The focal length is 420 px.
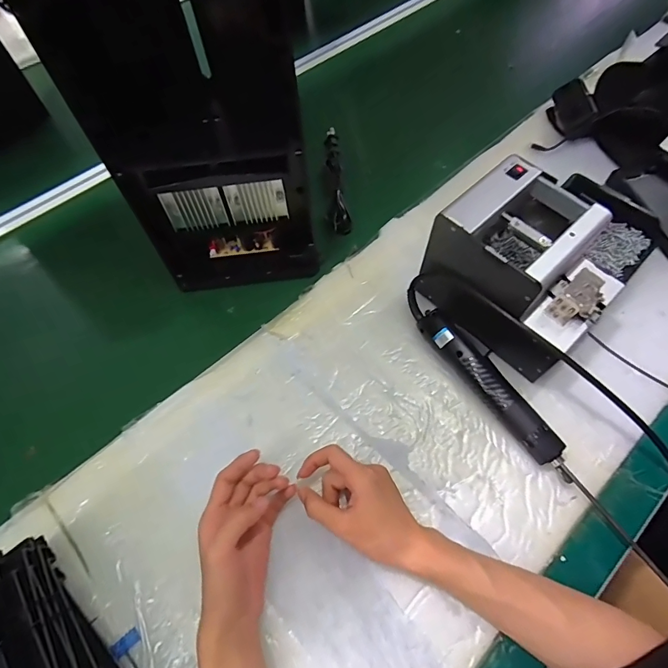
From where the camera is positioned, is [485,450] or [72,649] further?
[485,450]

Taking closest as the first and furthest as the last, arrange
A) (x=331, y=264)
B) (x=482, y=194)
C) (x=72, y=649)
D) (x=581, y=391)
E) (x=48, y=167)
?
(x=72, y=649) → (x=482, y=194) → (x=581, y=391) → (x=331, y=264) → (x=48, y=167)

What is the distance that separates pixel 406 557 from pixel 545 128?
0.679 m

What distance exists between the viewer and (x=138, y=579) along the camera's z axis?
39.4cm

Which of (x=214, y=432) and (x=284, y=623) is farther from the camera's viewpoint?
(x=214, y=432)

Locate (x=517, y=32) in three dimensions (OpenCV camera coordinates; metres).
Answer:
(0.618, -1.017, 1.412)

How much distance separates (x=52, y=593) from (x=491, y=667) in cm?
38.1

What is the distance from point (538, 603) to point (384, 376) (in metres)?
0.248

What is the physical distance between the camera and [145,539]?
1.351 ft

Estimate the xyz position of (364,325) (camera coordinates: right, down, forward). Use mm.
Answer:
(37, -10, 519)

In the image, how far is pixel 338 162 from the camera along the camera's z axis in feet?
2.194

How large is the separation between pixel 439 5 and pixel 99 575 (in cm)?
110.5

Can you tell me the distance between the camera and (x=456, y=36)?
0.881 meters

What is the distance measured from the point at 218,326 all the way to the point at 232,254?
0.340 ft

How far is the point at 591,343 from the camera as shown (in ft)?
1.649

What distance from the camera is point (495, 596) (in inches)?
13.51

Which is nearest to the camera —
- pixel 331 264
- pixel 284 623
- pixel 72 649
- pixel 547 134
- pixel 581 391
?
pixel 72 649

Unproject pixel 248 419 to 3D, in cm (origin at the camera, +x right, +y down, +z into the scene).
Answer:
(-9.4, 9.5, 46.1)

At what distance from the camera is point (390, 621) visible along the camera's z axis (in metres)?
0.376

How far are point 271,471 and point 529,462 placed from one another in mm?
268

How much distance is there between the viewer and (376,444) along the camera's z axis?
45.2 centimetres

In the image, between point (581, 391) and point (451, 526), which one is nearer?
point (451, 526)

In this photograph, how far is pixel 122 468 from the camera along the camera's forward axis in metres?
0.438
